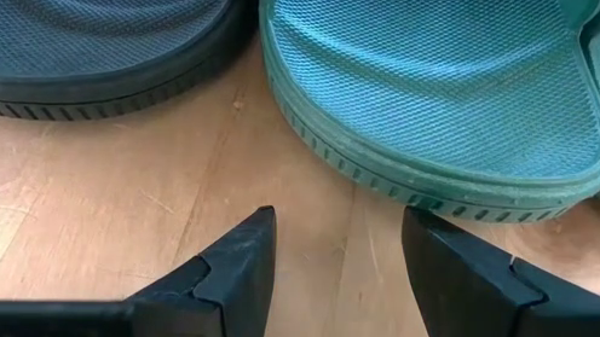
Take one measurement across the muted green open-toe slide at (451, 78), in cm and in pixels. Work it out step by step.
Actual size ≈ 9.2 cm
Edge pixels: (269, 78), (593, 78)
Apparent size = 593 − 269 = 324 px
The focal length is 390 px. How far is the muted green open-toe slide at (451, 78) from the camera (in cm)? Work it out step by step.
Depth = focal length × actual size ÷ apparent size = 390 × 9.2 ÷ 324 = 11.1 cm
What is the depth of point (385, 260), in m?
0.110
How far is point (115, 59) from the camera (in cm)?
11.4
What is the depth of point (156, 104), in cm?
12.8
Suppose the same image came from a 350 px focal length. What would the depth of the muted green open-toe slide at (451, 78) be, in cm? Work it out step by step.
Depth = focal length × actual size ÷ apparent size = 350 × 9.2 ÷ 324 = 9.9 cm
